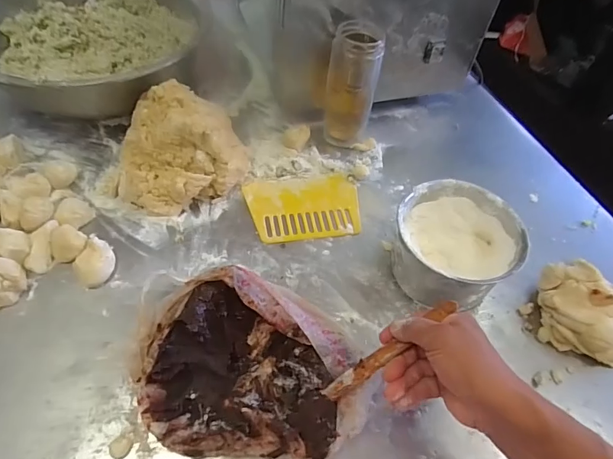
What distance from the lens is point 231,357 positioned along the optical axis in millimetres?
460

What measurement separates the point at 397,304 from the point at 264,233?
0.667ft

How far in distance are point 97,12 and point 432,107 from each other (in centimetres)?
64.1

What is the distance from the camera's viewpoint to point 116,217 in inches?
23.15

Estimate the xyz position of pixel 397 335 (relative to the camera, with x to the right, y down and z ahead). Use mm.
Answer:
(92, 107, 429)

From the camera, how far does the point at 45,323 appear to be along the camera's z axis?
49.1 centimetres

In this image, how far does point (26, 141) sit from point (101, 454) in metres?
0.49

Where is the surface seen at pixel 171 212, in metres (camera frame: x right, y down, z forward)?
(-0.187, -0.023, 0.589)

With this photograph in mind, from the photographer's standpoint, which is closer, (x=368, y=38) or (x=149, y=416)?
(x=149, y=416)

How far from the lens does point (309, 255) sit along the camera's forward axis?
1.901 ft

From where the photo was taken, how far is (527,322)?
1.769ft

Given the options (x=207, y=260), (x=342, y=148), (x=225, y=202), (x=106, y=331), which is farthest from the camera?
(x=342, y=148)

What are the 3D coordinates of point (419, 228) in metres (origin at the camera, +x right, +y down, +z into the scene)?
(0.151, -0.001, 0.564)

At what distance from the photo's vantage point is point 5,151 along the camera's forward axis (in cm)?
61.2

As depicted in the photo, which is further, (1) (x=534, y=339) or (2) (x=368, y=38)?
(2) (x=368, y=38)

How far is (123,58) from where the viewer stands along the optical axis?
29.75 inches

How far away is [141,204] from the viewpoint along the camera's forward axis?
581 mm

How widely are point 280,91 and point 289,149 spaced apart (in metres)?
0.12

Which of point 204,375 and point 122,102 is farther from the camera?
point 122,102

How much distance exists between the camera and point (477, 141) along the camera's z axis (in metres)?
0.76

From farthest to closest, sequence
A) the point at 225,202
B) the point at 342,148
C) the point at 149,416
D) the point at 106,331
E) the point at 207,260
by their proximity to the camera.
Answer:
1. the point at 342,148
2. the point at 225,202
3. the point at 207,260
4. the point at 106,331
5. the point at 149,416

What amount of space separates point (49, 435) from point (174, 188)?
30.9cm

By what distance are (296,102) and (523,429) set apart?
1.954 feet
